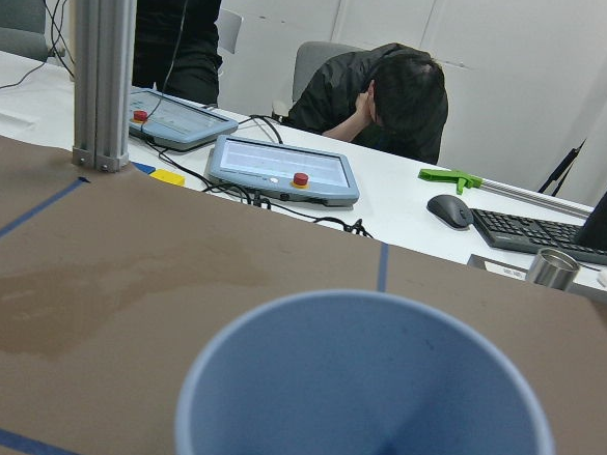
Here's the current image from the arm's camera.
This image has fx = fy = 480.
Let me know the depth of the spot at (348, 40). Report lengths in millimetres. 2361 millimetres
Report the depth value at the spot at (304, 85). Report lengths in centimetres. 196.5 centimetres
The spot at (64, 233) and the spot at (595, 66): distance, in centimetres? 248.6 centimetres
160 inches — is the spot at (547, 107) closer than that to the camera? yes
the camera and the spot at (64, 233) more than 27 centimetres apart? yes
